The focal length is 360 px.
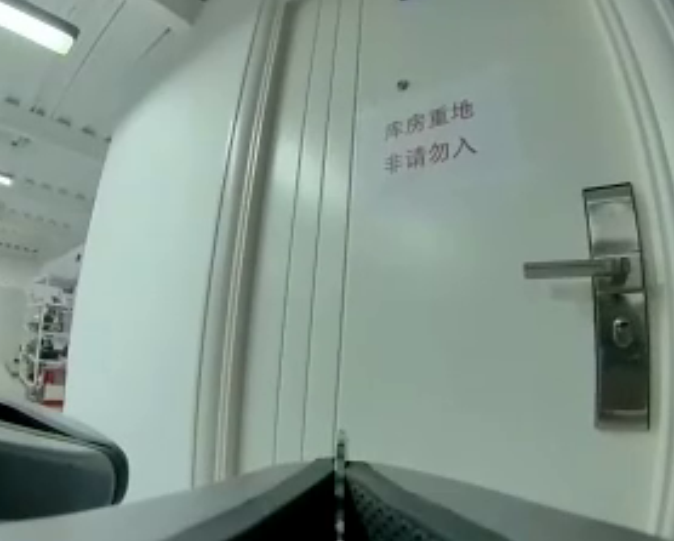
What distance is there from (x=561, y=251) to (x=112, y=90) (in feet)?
9.508

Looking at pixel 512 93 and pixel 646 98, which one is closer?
pixel 646 98

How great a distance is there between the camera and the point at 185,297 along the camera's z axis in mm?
991

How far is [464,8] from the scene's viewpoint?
68.0 cm

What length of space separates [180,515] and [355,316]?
0.620 m

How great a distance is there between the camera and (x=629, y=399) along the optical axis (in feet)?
1.216

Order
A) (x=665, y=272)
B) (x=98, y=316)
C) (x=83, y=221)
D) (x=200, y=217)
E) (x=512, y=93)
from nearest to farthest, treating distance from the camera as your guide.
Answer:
(x=665, y=272)
(x=512, y=93)
(x=200, y=217)
(x=98, y=316)
(x=83, y=221)

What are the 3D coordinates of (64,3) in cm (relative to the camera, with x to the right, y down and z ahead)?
(-152.8, -150.6, 153.0)

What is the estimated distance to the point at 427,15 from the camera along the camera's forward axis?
0.738 m

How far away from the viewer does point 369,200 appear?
72.0 cm

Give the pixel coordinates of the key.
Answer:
(340, 454)

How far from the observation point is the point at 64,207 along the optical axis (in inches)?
131.33

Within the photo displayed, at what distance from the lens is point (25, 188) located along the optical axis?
300.7 cm

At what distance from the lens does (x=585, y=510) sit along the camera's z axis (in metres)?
0.368

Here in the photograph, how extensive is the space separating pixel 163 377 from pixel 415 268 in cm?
79.7

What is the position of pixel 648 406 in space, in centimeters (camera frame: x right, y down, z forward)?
(38.5, 16.5, 35.3)

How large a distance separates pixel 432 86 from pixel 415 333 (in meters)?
0.489

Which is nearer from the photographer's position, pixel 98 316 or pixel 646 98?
pixel 646 98
